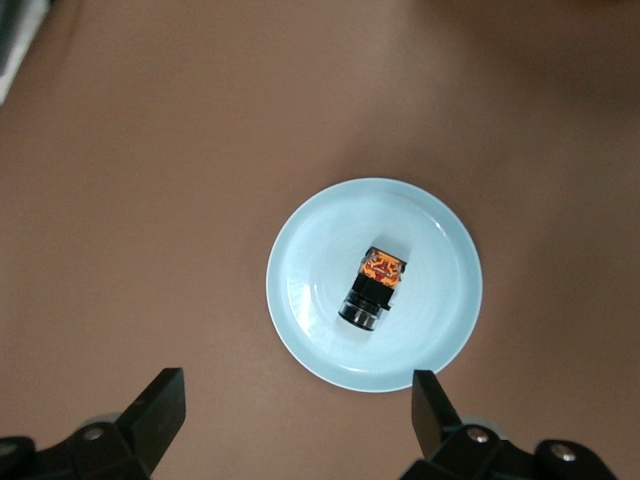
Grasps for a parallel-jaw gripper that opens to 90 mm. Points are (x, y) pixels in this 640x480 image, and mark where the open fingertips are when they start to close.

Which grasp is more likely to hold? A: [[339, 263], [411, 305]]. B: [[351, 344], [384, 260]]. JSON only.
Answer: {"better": "A", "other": "finger_hits_object"}

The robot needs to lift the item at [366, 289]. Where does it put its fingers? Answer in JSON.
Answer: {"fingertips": [[343, 273], [403, 303]]}

